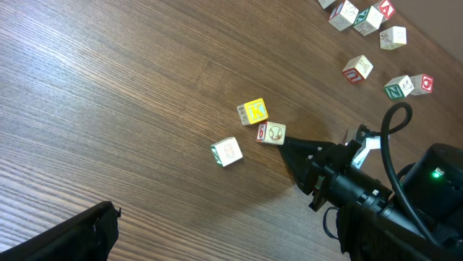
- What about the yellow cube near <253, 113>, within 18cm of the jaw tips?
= no
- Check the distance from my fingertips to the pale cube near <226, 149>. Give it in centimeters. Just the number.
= 21.1
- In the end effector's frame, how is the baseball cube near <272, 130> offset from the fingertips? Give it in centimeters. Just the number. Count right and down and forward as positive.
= 5.7, 7.2, 22.5
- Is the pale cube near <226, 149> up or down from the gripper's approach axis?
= down
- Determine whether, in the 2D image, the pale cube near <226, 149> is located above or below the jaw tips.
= above
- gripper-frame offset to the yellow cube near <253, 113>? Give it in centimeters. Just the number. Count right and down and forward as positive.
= 3.0, 4.7, 22.8
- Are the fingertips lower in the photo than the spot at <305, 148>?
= yes
